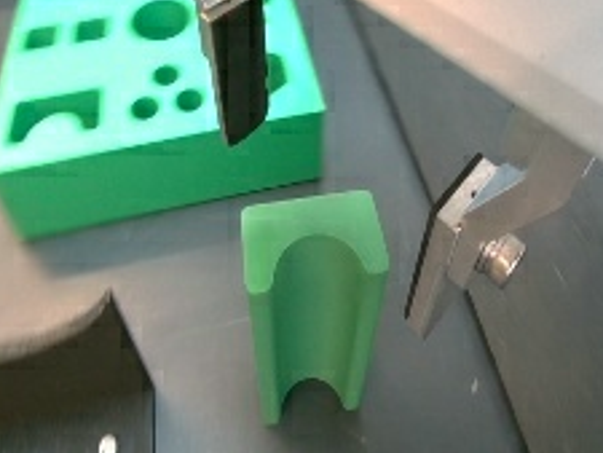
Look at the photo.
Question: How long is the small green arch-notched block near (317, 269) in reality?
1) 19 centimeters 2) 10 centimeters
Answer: 2) 10 centimeters

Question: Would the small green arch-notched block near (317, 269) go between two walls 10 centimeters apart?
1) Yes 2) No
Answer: 1) Yes

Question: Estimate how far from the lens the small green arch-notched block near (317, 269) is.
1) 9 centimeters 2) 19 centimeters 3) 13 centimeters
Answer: 2) 19 centimeters

